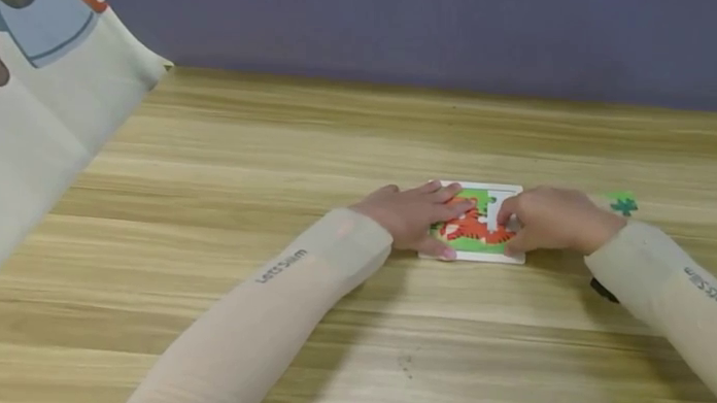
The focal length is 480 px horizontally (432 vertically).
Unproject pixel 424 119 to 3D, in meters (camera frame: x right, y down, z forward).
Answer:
(0.085, -0.119, 0.614)

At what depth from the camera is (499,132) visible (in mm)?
585

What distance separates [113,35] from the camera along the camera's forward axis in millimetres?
644

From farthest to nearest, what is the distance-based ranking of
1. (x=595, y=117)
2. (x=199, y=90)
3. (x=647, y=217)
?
1. (x=199, y=90)
2. (x=595, y=117)
3. (x=647, y=217)

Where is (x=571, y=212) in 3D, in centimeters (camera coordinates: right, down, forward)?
(18.3, 1.1, 39.2)

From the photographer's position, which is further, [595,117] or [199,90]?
[199,90]

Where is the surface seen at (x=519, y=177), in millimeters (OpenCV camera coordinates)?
(187, -30, 539)

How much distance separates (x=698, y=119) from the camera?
0.557 m

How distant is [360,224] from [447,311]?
135 millimetres

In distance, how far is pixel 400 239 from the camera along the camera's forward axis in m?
0.447

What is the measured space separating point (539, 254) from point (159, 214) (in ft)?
1.301

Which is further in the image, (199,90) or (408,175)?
(199,90)

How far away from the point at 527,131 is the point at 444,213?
186mm

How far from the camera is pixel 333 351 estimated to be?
1.452 feet

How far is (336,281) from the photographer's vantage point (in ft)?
1.244

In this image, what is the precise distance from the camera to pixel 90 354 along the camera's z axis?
0.474 m

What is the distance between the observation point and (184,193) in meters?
0.577

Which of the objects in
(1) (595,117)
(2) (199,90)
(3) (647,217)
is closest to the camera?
(3) (647,217)

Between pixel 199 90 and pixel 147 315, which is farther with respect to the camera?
pixel 199 90

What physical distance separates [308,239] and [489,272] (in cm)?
18.9

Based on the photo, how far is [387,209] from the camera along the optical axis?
0.448m

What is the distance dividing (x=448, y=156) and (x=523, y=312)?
227 millimetres

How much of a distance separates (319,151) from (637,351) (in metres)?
0.418
